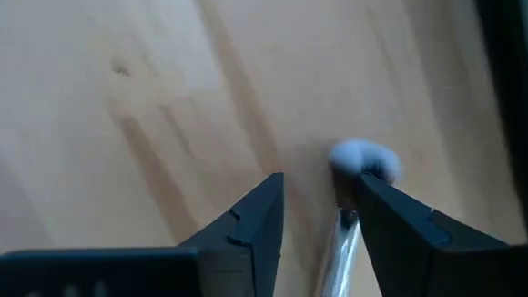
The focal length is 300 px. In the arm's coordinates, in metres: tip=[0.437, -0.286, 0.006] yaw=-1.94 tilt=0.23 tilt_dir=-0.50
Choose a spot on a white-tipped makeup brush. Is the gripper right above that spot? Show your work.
White-tipped makeup brush: pixel (361, 161)
Where the gripper would land: (325, 180)
Gap right in the image ≈ 0.013 m
Gap up in the image ≈ 0.007 m
Image right, in the arm's axes = (cos(yaw), sin(yaw)) = (cos(-1.94), sin(-1.94)) = (-0.361, -0.933)
Image up, in the arm's axes = (-sin(yaw), cos(yaw)) = (0.933, -0.361)
Move = gap right × image right + gap up × image up = 0.013 × (-0.361, -0.933) + 0.007 × (0.933, -0.361) = (0.002, -0.015) m
Goal = tip + move = (0.437, -0.286) + (0.002, -0.015) = (0.439, -0.301) m
Distance to move = √(0.002² + (-0.015)²) = 0.015 m
Lined up (within 0.02 m)? 0.015 < 0.02, so yes
